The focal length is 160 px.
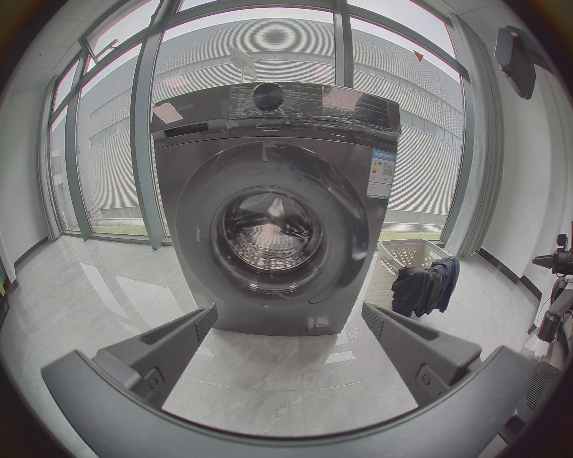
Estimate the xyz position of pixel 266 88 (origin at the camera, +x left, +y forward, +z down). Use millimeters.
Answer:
(38, 232, -268)

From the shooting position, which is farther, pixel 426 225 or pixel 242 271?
pixel 426 225

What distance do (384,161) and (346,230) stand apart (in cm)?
18.3

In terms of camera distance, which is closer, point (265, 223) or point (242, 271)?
point (265, 223)

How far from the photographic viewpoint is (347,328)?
612 mm

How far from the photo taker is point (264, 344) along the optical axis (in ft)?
1.793

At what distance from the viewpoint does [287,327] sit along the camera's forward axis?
0.540 meters

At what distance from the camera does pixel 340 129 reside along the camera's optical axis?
0.266m

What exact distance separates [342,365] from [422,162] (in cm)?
157.0

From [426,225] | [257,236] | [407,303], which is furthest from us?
[426,225]

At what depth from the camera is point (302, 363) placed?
0.473 metres

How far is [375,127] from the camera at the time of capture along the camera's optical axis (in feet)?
0.839

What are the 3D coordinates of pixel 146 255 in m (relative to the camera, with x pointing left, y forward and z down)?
(1.180, 1.035, 0.224)

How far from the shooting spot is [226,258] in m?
0.423

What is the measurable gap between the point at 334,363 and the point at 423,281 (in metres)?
0.457

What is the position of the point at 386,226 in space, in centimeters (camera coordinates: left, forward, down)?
(-89.8, 125.0, -1.8)

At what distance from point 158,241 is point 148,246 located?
0.183 m

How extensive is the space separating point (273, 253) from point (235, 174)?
0.231 m

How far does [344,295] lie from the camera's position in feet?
1.520

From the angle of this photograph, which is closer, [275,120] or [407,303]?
[275,120]

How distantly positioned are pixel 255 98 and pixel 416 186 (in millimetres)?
1501

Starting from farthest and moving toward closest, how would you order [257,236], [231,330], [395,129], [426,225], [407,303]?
[426,225] > [231,330] > [407,303] > [257,236] > [395,129]

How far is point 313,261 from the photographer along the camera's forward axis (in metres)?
0.413
